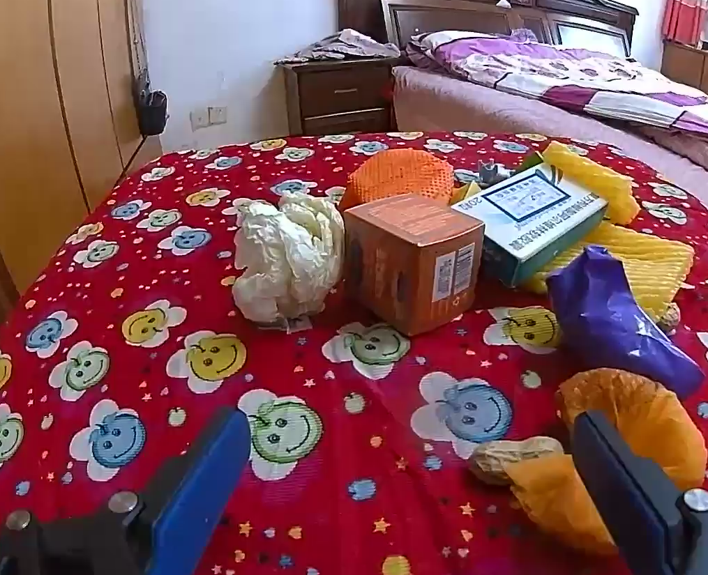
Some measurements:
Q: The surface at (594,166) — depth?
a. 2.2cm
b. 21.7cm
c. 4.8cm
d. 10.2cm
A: b.
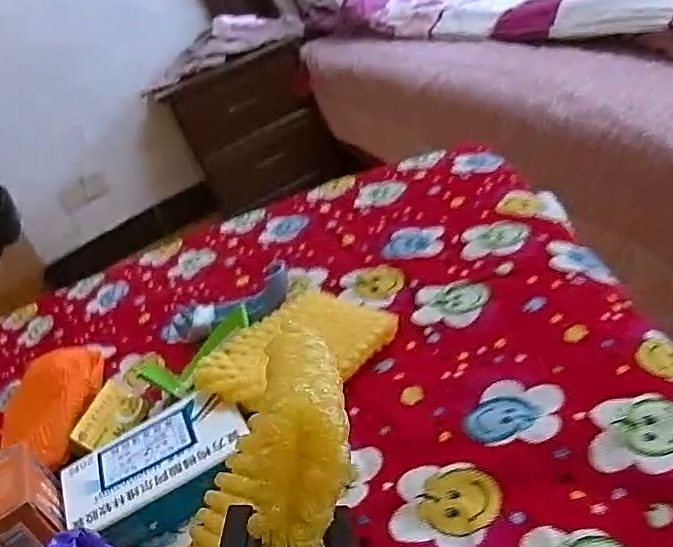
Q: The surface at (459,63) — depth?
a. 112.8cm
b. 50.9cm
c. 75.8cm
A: a.
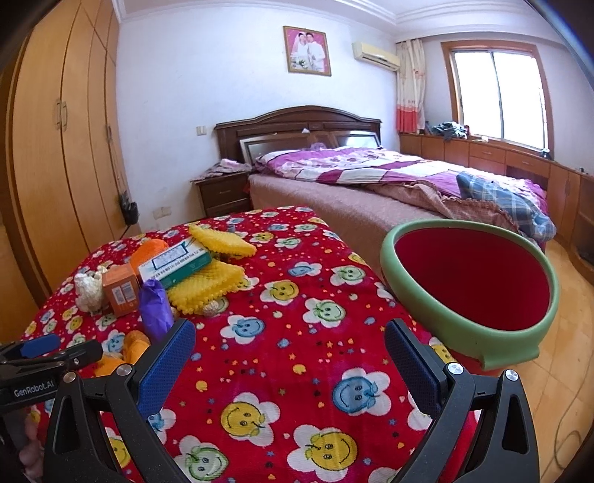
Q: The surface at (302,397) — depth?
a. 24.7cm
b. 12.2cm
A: b.
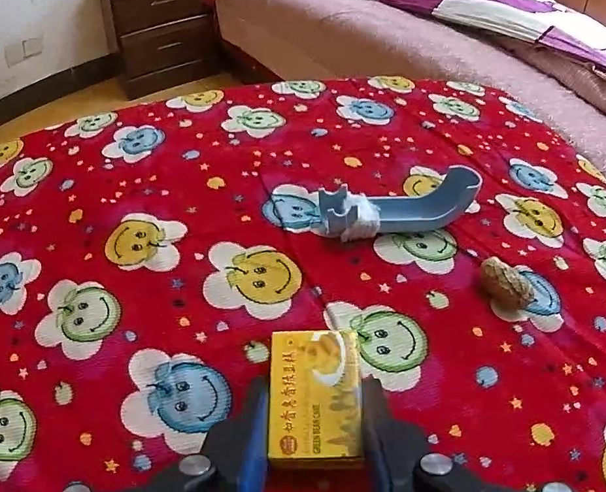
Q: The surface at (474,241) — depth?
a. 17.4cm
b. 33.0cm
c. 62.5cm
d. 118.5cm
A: a.
